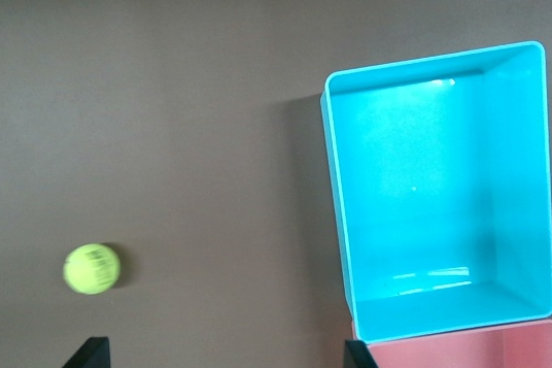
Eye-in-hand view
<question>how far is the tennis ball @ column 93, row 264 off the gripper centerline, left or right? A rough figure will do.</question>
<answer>Left: 0.20 m.</answer>
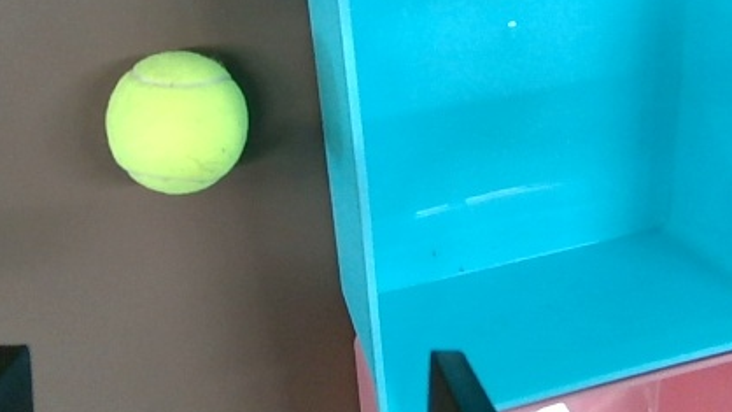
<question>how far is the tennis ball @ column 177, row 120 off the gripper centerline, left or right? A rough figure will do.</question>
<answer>Left: 0.03 m.</answer>
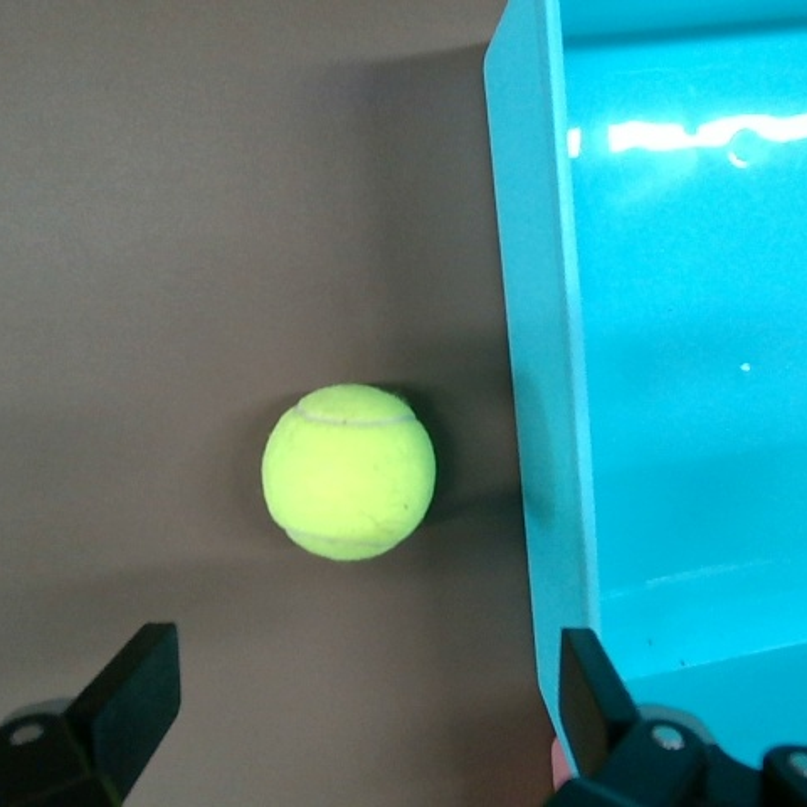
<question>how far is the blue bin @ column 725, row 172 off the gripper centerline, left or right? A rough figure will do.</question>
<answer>Right: 0.14 m.</answer>
